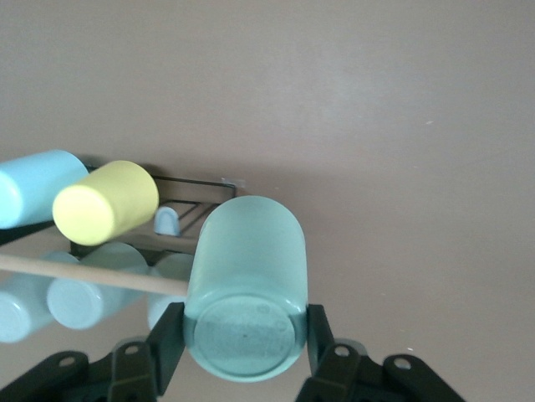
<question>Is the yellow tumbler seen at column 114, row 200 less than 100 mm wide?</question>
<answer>Yes.</answer>
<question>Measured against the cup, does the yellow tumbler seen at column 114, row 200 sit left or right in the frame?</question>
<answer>right</answer>
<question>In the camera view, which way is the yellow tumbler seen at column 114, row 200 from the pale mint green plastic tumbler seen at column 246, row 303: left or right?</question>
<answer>left</answer>
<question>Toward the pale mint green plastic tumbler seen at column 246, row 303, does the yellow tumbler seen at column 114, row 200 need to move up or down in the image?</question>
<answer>down</answer>
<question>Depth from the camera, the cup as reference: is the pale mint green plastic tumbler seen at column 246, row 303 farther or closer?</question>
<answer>closer</answer>
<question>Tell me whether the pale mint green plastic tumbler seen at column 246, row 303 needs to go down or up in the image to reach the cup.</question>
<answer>up</answer>
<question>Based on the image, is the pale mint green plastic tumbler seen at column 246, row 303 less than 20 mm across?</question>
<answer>No.</answer>
